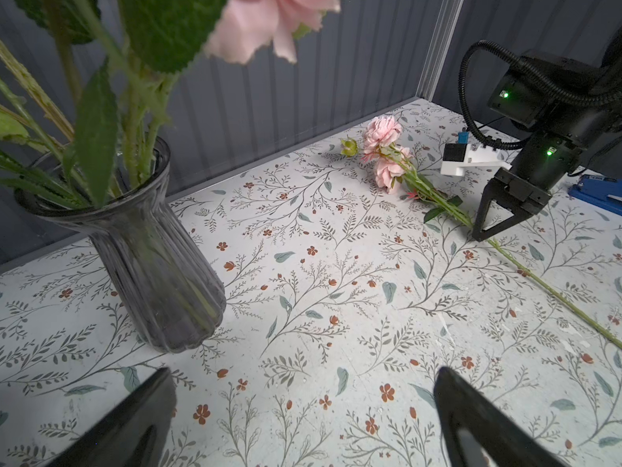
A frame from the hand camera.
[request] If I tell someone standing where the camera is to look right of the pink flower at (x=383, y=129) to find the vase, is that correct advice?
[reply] No.
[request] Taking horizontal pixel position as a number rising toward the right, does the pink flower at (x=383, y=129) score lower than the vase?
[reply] No.
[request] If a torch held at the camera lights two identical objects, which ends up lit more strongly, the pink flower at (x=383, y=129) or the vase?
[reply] The vase.
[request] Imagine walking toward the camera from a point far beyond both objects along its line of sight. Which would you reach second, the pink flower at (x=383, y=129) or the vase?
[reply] The vase.
